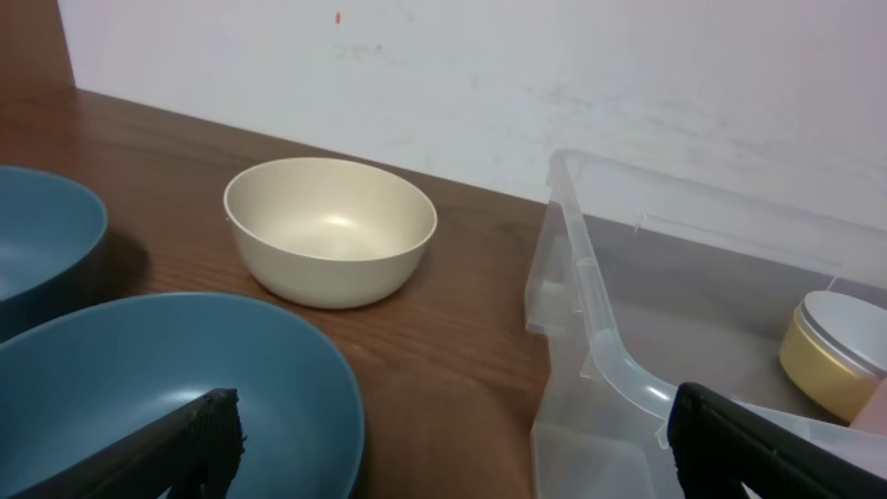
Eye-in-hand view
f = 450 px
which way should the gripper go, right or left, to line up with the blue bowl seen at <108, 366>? left
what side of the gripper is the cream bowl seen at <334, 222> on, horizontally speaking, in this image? left
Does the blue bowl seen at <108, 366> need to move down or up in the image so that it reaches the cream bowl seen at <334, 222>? up
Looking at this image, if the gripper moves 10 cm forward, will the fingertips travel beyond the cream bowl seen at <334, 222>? no
